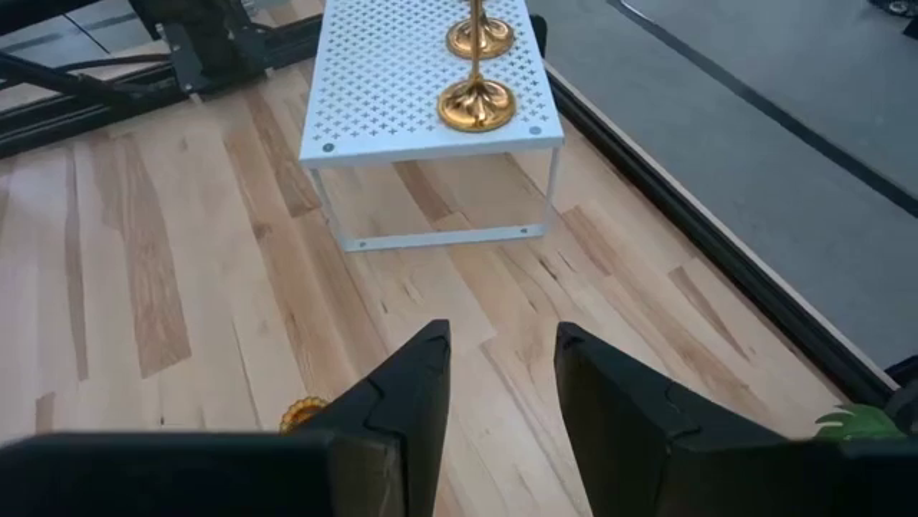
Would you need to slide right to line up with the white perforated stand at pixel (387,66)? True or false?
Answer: False
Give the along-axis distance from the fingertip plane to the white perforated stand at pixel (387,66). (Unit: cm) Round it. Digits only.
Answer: 38
